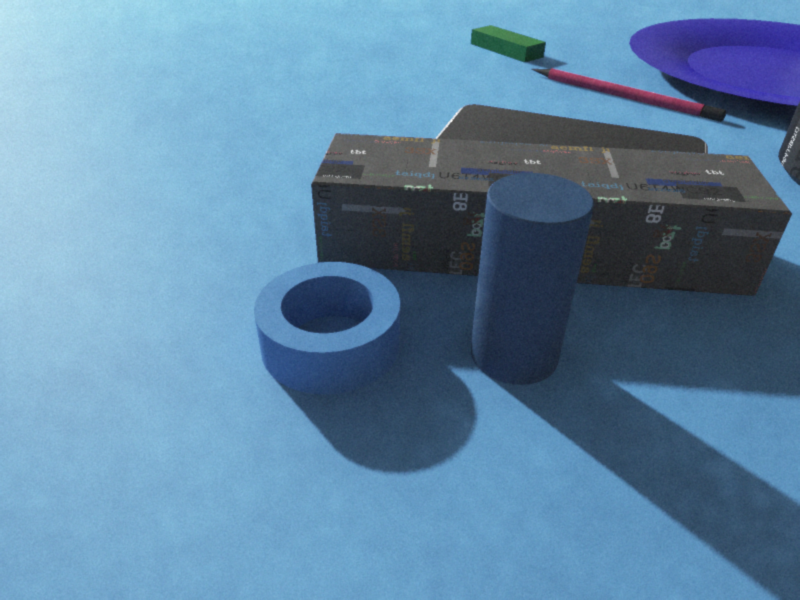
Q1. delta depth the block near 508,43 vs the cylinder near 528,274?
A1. By about 12.1 inches.

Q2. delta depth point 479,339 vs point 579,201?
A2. By about 1.1 inches.

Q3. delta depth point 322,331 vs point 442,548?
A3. By about 2.7 inches.

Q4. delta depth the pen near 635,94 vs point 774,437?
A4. By about 8.8 inches.

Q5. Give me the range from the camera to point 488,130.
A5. 14.2 inches from the camera.

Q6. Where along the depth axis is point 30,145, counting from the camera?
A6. Its depth is about 14.1 inches.

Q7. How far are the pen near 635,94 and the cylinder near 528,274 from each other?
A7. I get 11.6 inches.

